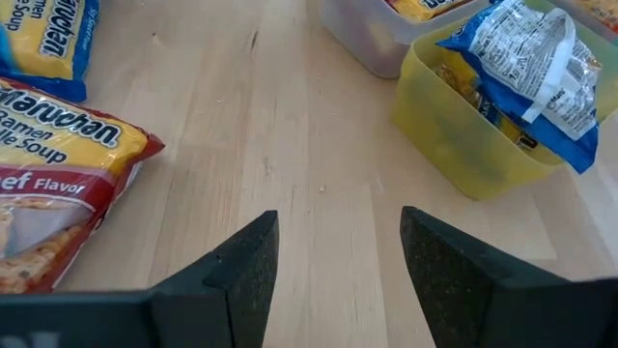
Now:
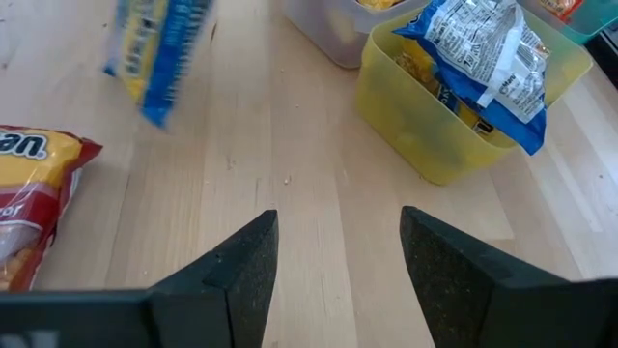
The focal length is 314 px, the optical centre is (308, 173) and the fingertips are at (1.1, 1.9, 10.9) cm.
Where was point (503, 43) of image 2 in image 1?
[552, 56]
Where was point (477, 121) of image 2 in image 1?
[520, 135]
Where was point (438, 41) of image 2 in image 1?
[483, 54]
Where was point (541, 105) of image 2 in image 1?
[593, 122]
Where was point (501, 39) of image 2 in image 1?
[550, 52]
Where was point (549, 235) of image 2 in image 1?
[597, 259]
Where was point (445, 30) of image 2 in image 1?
[490, 43]
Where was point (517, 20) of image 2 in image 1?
[567, 33]
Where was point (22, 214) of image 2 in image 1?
[81, 194]
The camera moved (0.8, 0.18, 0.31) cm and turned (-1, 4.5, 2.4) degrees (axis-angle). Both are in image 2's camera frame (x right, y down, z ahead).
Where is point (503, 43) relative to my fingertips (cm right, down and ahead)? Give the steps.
In image 1: (552, 56)
Lens distortion: small
With the camera's turn undone = (552, 56) rotated by (1, -4.5, -2.4) degrees = (511, 47)
Parallax in x = 511 - 503 = 8 px, too small to triangulate
Depth ≈ 19.9 cm
Right of the camera ≈ 12.5 cm
Down from the camera ≈ -8.4 cm
From the fingertips = (right, down, depth) - fingertips = (12.5, -8.4, 19.9) - (1.1, 1.9, 10.9) = (11.4, -10.3, 9.0) cm
Between the fingers? no
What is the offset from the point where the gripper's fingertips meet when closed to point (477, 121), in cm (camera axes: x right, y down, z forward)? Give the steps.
In image 1: (520, 135)
Lens distortion: small
With the camera's turn undone = (520, 135) rotated by (1, -4.5, -2.4) degrees = (485, 123)
Parallax in x = 485 - 477 = 8 px, too small to triangulate
Depth ≈ 20.9 cm
Right of the camera ≈ 11.4 cm
Down from the camera ≈ -3.5 cm
From the fingertips = (right, down, depth) - fingertips = (11.4, -3.5, 20.9) - (1.1, 1.9, 10.9) = (10.3, -5.4, 10.0) cm
Between the fingers? no
